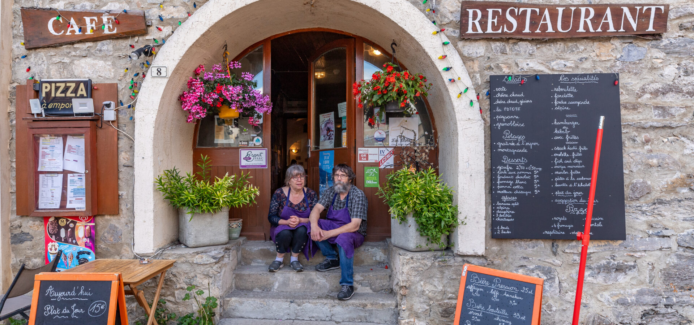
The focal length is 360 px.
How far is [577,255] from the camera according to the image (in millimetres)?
3340

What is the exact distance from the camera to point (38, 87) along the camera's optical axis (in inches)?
138

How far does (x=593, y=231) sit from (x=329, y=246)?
8.29 feet

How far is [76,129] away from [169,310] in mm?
1959

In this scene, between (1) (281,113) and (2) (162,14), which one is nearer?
(2) (162,14)

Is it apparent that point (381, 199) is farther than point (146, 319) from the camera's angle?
Yes

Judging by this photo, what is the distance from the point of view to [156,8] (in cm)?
357

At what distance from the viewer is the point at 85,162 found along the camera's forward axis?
3461 millimetres

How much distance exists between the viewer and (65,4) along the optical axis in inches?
141

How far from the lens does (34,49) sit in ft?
11.8

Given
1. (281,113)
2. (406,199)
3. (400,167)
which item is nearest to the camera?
(406,199)

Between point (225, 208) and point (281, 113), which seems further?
point (281, 113)

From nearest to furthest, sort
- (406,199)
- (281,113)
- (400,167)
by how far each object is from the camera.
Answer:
(406,199)
(400,167)
(281,113)

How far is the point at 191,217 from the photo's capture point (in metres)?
3.51

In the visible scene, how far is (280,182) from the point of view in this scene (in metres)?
6.08

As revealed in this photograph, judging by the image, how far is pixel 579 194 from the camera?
3.31 m

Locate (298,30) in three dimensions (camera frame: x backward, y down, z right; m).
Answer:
(-4.31, -1.58, -0.58)

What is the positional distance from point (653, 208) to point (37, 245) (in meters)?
5.95

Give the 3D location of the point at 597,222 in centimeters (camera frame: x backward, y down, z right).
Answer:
(-331, 55, 232)

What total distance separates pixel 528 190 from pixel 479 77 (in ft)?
3.81

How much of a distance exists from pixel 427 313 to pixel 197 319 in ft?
7.10

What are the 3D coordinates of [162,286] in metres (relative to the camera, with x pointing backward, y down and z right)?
(-3.43, 1.19, -1.76)

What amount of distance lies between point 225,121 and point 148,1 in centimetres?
143
